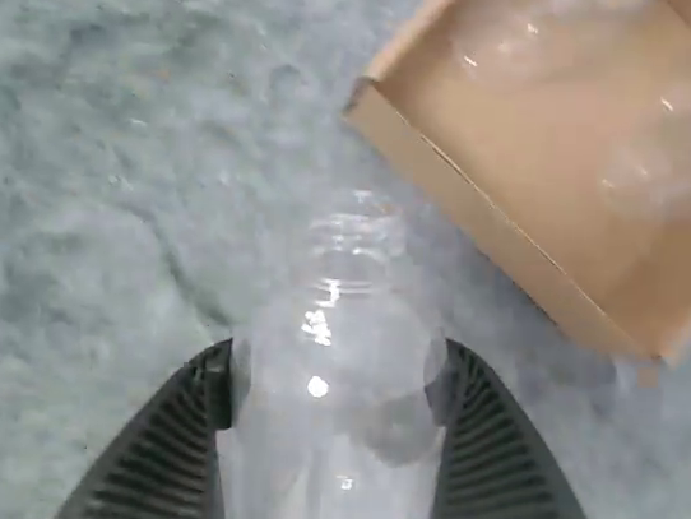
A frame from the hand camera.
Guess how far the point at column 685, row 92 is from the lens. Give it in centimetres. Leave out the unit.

27.6

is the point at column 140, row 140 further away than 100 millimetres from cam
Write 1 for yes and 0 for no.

1

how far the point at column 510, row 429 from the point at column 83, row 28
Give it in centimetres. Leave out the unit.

21.9

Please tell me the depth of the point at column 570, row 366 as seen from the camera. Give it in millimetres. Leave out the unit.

258

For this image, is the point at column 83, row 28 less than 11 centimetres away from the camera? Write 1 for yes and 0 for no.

0

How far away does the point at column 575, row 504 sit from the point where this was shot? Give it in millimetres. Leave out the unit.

83

